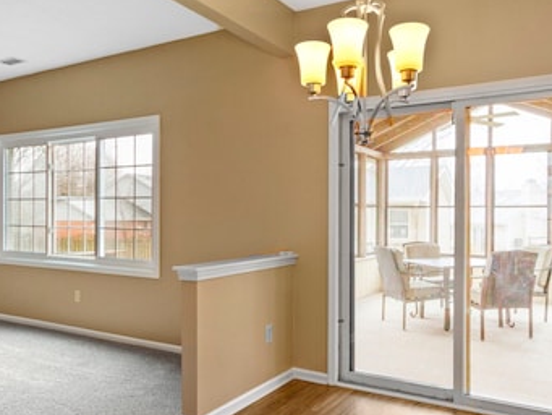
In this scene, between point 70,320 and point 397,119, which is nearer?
point 397,119

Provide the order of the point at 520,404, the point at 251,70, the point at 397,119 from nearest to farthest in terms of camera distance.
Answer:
the point at 520,404
the point at 397,119
the point at 251,70

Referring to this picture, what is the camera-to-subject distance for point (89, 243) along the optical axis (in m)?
5.29

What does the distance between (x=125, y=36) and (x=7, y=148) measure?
2.58 m

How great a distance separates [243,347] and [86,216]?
2.83 metres

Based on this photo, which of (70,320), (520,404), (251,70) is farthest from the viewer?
(70,320)

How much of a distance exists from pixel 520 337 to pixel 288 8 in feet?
9.47

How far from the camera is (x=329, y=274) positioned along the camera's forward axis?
11.8ft

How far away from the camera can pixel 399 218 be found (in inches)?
135

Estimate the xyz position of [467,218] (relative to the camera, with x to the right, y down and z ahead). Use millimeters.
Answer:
(1275, 70, 3105)

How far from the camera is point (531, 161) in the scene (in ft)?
9.50

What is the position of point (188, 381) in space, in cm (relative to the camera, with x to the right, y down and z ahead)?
(-51, 103, 295)

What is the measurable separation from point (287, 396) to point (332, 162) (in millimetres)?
1697

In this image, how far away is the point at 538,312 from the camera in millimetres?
2964

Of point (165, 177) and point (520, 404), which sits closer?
point (520, 404)

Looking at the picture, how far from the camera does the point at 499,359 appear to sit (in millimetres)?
3069

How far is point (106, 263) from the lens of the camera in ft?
16.6

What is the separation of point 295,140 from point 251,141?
1.42 ft

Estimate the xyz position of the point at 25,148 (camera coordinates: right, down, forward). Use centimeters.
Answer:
(-286, -68, 595)

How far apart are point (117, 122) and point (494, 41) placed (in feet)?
11.6

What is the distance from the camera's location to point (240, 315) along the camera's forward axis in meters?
3.26

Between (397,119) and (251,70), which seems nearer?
(397,119)

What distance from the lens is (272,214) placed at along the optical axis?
12.8 ft
